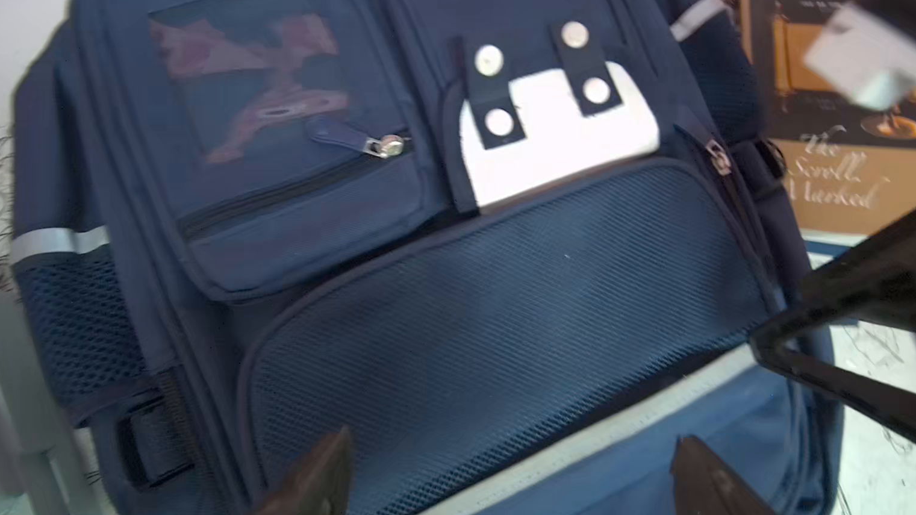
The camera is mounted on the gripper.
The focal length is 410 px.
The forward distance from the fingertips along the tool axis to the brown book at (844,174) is 7.8 inches.
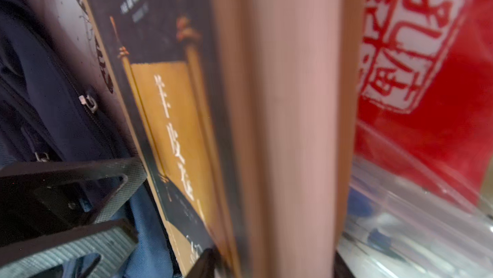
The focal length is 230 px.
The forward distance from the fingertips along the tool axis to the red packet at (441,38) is 0.3 inches.
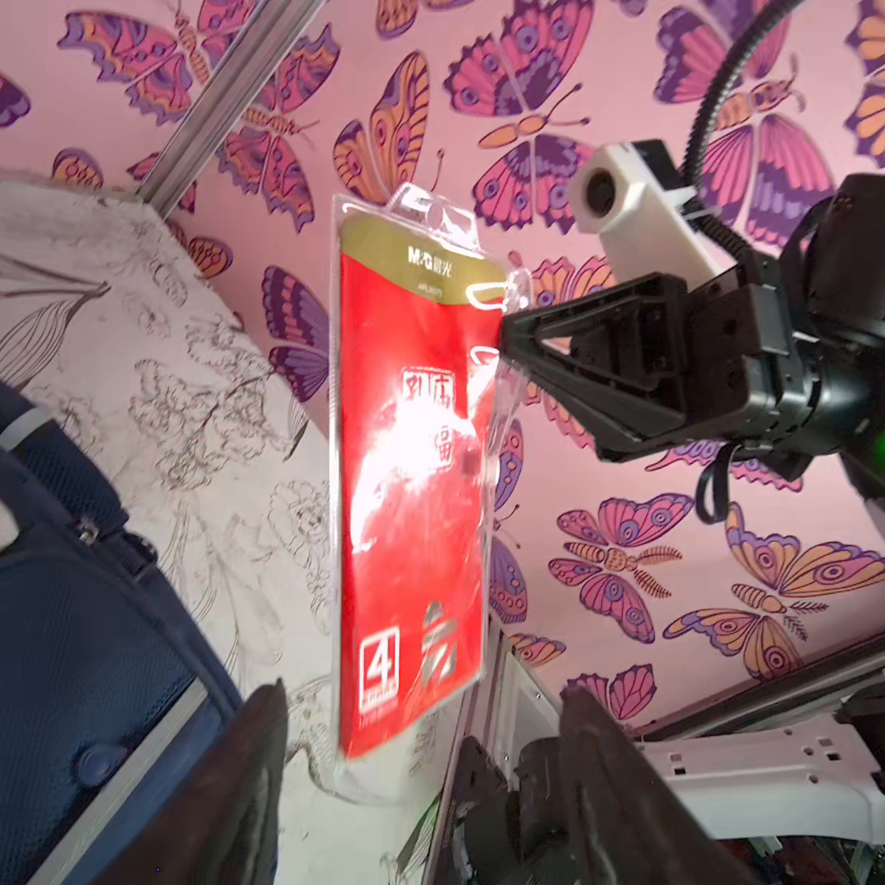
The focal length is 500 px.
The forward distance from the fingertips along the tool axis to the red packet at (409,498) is 3.4 inches.
